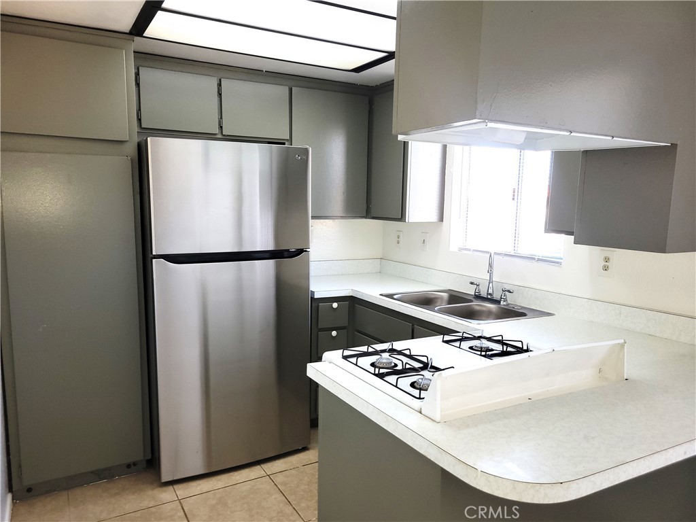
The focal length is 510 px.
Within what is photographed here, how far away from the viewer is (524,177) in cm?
288

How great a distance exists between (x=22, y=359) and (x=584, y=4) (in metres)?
2.59

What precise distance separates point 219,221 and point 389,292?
1.10 m

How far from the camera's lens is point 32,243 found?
233 cm

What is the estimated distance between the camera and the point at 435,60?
3.67 ft

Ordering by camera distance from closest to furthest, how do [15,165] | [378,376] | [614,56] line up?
[614,56]
[378,376]
[15,165]

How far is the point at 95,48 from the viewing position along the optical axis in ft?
7.80

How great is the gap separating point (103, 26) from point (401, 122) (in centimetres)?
182

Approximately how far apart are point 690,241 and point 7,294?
8.71 ft

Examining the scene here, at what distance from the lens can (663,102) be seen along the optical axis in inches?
50.3

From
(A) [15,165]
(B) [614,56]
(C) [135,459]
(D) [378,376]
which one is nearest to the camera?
(B) [614,56]

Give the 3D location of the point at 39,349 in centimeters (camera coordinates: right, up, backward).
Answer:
(-145, -42, -239)

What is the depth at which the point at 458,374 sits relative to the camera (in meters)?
1.28

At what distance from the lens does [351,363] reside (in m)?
1.68

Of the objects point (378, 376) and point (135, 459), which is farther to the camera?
point (135, 459)

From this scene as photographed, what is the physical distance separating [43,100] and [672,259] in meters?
2.82

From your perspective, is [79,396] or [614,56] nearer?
[614,56]

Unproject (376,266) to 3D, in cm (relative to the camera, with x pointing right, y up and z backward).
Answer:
(22, -4, -392)

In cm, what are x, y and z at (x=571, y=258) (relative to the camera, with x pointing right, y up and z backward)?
(111, 1, -252)

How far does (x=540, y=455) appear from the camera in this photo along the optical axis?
3.60 ft

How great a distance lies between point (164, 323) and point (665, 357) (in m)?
2.14

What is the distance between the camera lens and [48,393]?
2432mm

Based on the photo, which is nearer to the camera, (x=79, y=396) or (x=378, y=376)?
(x=378, y=376)
